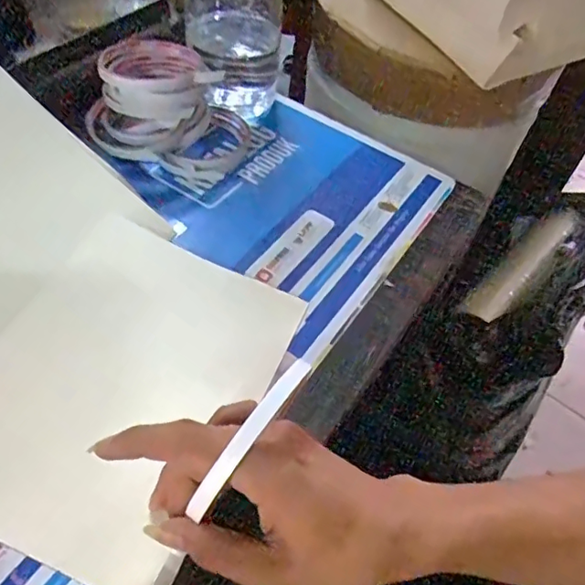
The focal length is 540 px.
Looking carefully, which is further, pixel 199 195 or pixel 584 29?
pixel 584 29

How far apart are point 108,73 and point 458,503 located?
400 millimetres

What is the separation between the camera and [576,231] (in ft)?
2.63

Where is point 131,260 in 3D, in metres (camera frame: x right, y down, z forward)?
(-0.116, -0.023, 0.387)

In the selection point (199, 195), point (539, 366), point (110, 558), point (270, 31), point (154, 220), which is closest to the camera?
point (110, 558)

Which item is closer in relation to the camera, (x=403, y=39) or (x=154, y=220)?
(x=154, y=220)

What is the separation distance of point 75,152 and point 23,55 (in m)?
0.27

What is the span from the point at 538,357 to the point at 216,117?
1.827 feet

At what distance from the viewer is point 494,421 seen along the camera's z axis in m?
0.82

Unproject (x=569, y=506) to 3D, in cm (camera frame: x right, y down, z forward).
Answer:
(16.2, 12.5, 31.5)

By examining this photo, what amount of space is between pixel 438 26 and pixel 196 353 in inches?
17.12

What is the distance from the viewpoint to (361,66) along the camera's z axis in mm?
575

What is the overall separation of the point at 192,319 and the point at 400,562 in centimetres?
20.5

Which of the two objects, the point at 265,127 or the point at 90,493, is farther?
the point at 265,127

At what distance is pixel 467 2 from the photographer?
0.51 m

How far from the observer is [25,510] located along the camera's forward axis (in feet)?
0.96

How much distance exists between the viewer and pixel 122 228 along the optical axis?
400 mm

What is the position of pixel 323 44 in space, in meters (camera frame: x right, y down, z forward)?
(0.034, -0.277, 0.602)

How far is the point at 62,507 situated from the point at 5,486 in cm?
3.3

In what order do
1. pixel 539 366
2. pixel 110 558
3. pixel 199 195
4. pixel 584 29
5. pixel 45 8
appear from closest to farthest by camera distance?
pixel 110 558 < pixel 199 195 < pixel 45 8 < pixel 539 366 < pixel 584 29

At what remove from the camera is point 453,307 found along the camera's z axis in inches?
29.96

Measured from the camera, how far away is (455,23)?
1.773 ft

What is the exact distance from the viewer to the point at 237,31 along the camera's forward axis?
52.8 cm
